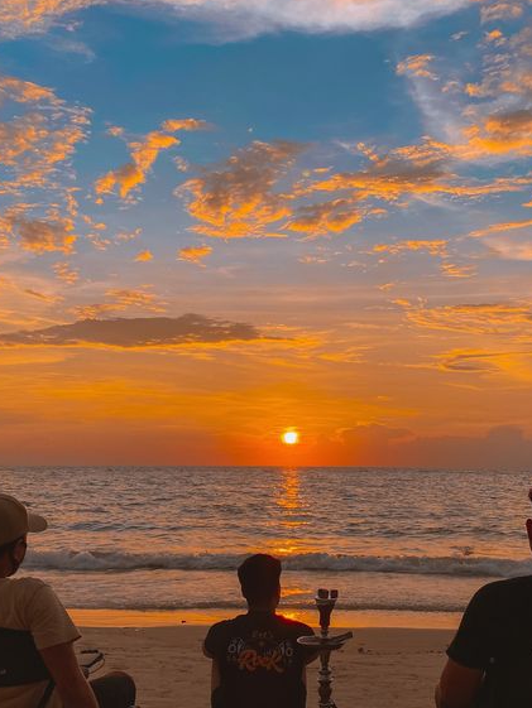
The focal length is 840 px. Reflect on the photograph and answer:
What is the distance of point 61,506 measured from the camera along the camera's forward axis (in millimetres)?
45538

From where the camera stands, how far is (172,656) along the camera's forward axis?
30.5 ft

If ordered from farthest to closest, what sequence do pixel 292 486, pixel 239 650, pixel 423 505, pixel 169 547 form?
pixel 292 486 > pixel 423 505 > pixel 169 547 > pixel 239 650

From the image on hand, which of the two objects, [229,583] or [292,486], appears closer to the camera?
[229,583]

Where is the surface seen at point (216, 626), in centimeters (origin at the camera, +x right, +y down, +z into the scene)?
(-28, 158, 478)

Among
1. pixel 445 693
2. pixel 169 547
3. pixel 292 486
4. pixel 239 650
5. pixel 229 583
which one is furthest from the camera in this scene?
pixel 292 486

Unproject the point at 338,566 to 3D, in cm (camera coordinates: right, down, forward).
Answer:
(181, 536, 2086)

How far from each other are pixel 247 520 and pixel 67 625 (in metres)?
34.8

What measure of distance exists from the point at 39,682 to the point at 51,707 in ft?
0.57

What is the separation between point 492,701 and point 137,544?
25.5 m

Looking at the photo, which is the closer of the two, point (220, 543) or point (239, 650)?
point (239, 650)

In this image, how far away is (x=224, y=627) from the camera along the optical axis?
4.73 metres

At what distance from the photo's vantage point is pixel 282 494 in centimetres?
6361

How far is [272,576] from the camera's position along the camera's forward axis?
4685 mm

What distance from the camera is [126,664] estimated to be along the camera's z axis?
8861 millimetres

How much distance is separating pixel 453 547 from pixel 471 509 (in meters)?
17.1

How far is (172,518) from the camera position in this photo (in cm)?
3813

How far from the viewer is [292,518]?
3992 cm

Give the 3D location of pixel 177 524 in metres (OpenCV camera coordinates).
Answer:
(-3.73, 7.25, 35.28)

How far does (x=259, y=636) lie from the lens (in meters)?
4.66

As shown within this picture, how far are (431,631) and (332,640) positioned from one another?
8.65 meters

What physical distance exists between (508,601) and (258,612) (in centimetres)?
185

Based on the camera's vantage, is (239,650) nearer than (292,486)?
Yes
